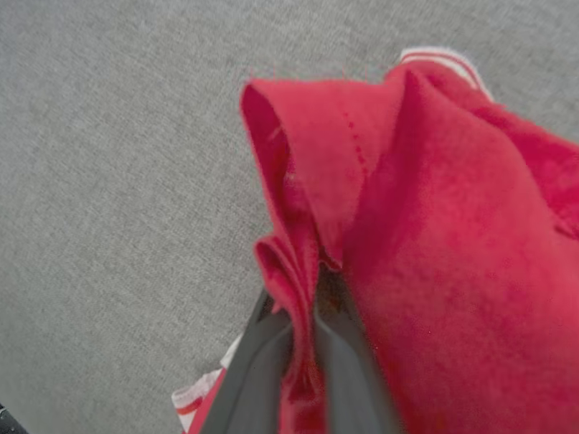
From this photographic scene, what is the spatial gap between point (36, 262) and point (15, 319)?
0.031 meters

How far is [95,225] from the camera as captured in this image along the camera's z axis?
0.472ft

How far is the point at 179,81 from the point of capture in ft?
0.443

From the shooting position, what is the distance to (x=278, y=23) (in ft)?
0.420

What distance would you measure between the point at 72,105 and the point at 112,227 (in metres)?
0.055

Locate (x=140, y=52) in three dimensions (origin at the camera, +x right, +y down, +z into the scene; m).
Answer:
(-0.059, -0.066, 0.139)

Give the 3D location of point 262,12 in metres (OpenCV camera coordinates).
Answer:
(-0.010, -0.077, 0.129)

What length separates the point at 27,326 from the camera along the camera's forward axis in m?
0.159

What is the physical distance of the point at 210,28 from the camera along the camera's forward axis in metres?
0.133

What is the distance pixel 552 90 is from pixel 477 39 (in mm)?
29

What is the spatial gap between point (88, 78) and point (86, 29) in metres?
0.022

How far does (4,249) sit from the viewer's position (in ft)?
0.520

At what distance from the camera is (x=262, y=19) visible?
129 mm

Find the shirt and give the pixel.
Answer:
(483, 255)

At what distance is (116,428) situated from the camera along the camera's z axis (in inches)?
5.89
